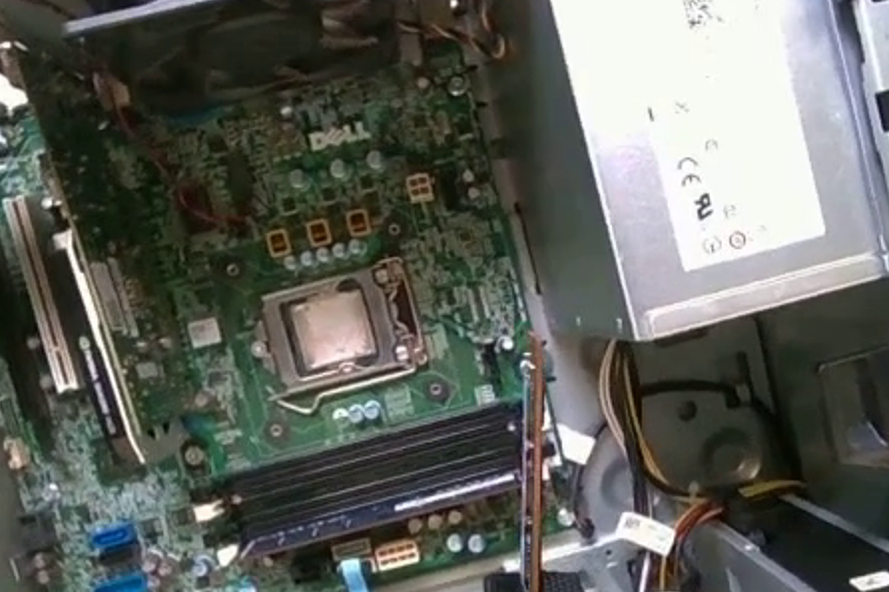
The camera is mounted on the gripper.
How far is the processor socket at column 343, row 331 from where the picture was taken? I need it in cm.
Depth: 35.4 centimeters.

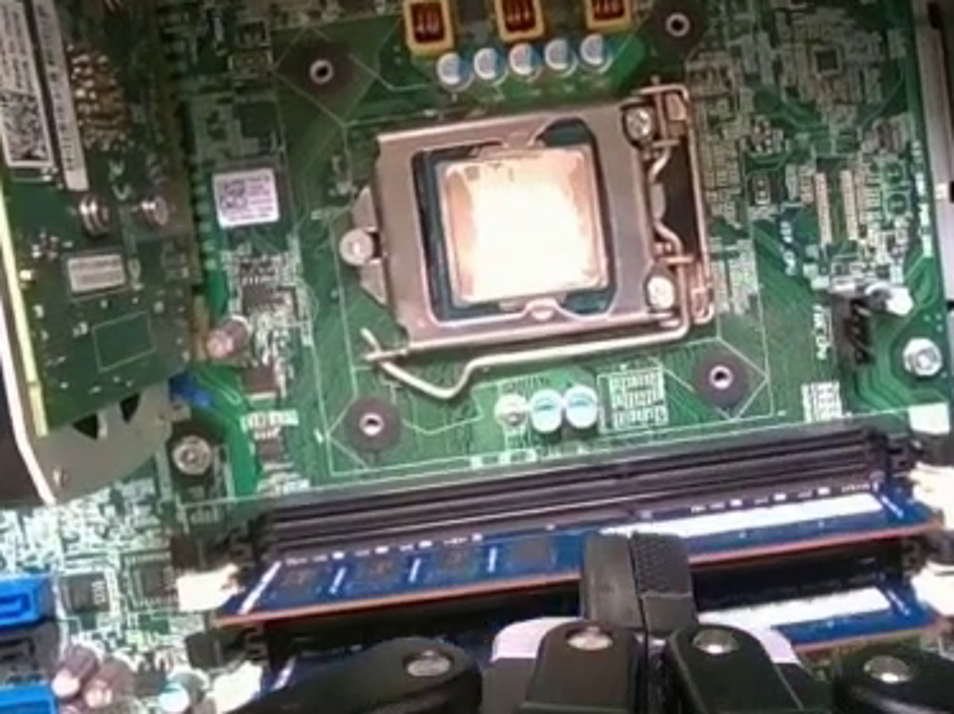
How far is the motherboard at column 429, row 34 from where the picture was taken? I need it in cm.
Depth: 20.6 centimeters.

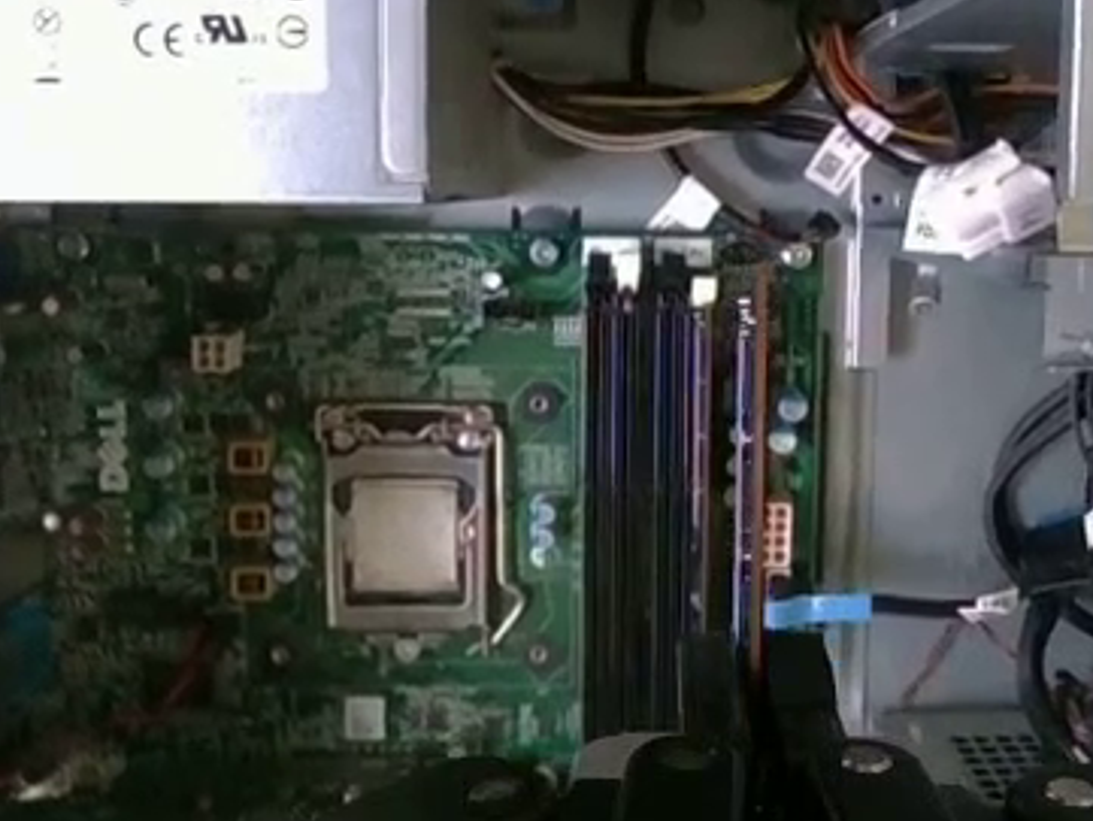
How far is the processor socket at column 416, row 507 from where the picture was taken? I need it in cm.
Depth: 34.2 centimeters.

